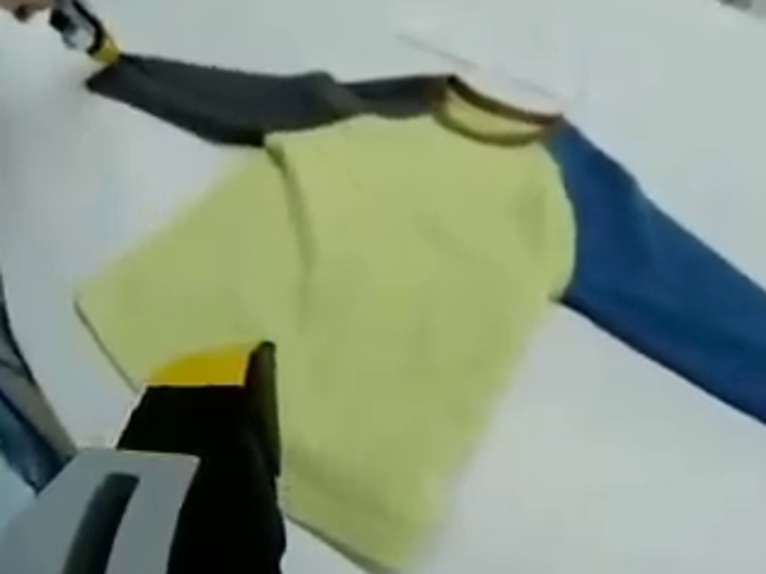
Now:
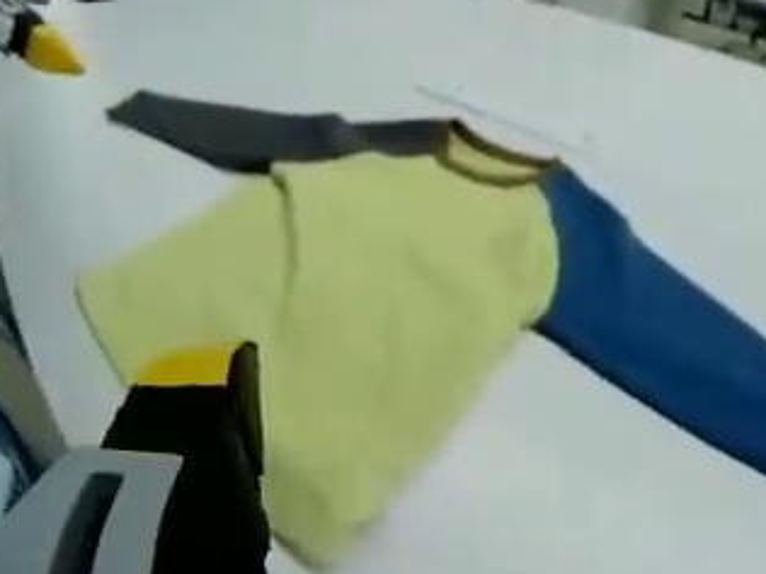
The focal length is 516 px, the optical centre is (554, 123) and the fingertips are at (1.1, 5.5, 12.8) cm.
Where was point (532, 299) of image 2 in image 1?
[554, 268]
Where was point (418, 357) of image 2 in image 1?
[446, 337]
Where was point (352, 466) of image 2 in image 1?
[404, 464]
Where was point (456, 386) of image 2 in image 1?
[489, 367]
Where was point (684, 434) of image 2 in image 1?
[718, 404]
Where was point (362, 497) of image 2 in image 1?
[428, 497]
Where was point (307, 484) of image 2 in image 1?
[352, 483]
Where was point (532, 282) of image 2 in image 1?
[552, 250]
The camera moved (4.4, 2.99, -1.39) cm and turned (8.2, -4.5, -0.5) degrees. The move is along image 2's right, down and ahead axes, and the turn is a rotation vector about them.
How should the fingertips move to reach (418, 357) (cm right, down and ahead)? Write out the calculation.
Match in image 1: (446, 337)
Lens distortion: too large to triangulate
Estimated depth ≈ 29.9 cm
Right of the camera ≈ -8.7 cm
Down from the camera ≈ 15.0 cm
From the fingertips = (right, down, depth) − fingertips = (-8.7, 15.0, 29.9) − (1.1, 5.5, 12.8) = (-9.8, 9.5, 17.1) cm
Between the fingers? no
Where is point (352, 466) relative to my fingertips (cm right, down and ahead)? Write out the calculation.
Match in image 1: (404, 464)
Lens distortion: significant, but it mostly cancels in the depth
Corrected for the turn = (404, 464) rotated by (-8.2, 4.5, 0.5) degrees = (429, 572)
Shift in y = 572 − 466 = 106 px
Pixels from centre = 572 − 123 = 449 px
Depth = (focal length × move down − pixels from centre × move ahead) / shift = (516 × 2.99 − 449 × (-1.39)) / 106 = (1542.84 − (-624.11)) / 106 = 2166.95 / 106 = 20.4 cm
Right of the camera ≈ -10.2 cm
Down from the camera ≈ 17.4 cm
From the fingertips = (right, down, depth) − fingertips = (-10.2, 17.4, 20.4) − (1.1, 5.5, 12.8) = (-11.3, 11.9, 7.6) cm
Between the fingers? no
